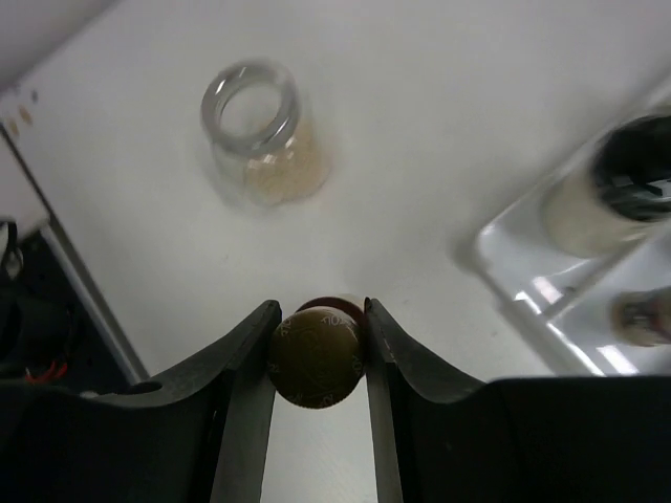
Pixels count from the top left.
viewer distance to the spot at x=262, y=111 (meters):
0.278
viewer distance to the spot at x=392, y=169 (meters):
0.358
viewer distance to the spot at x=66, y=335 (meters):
0.360
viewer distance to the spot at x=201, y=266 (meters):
0.367
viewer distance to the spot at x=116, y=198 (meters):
0.395
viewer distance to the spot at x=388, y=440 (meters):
0.085
